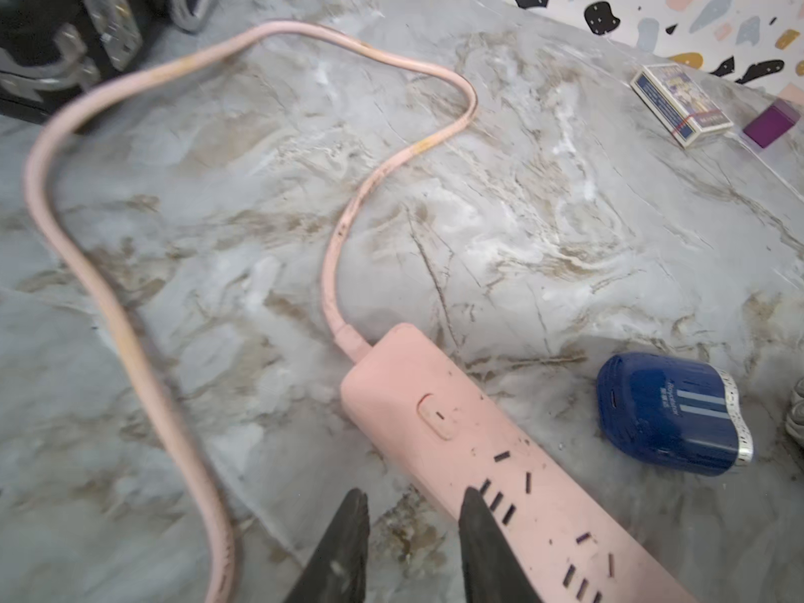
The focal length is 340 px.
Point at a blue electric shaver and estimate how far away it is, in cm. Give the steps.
Position in the image: (669, 412)
Endpoints: (666, 467), (685, 359)
Size in the image = √((685 − 666)² + (467 − 359)²) = 110 px
Actual size ≈ 5.3 cm
Distance from the camera = focal length × actual size ÷ size in the image = 340 × 5.3 ÷ 110 = 16.4 cm
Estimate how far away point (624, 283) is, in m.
0.23
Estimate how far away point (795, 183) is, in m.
0.36
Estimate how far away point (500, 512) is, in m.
0.13
